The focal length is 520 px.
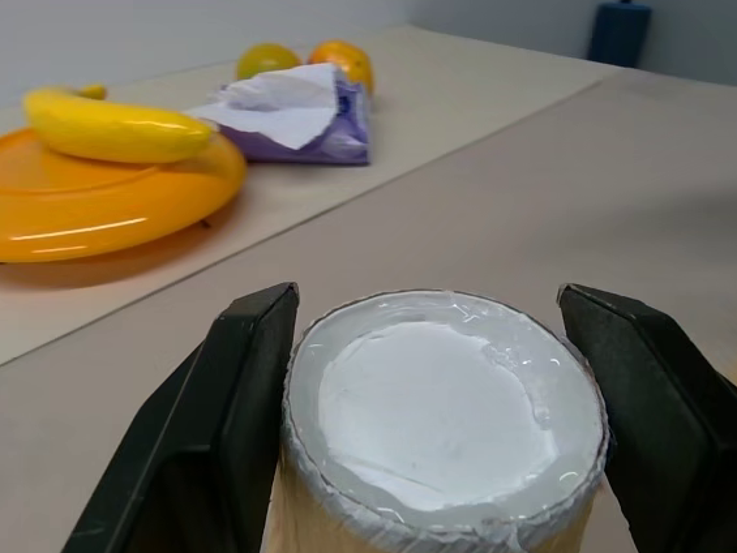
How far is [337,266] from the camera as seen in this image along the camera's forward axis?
0.958 feet

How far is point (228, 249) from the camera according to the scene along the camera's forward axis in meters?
0.305

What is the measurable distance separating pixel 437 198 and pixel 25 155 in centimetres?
26.2

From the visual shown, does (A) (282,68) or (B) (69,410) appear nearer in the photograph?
(B) (69,410)

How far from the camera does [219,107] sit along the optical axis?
1.317ft

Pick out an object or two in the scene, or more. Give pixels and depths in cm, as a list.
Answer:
- cup (444, 410): 7.9 cm

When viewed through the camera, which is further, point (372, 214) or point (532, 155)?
point (532, 155)

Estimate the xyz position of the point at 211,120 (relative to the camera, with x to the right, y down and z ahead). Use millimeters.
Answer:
(-114, -114, 374)

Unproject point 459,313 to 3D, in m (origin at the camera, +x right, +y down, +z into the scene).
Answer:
(0.017, 0.007, 0.095)

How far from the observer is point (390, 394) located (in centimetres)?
8.2

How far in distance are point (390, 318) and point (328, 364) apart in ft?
0.051

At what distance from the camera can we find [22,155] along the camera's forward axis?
0.314 metres

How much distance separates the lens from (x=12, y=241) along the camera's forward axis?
255 millimetres

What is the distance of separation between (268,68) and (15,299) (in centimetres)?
30.5

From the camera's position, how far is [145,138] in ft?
0.932

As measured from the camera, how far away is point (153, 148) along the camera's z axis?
287mm

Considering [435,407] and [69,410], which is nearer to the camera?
[435,407]
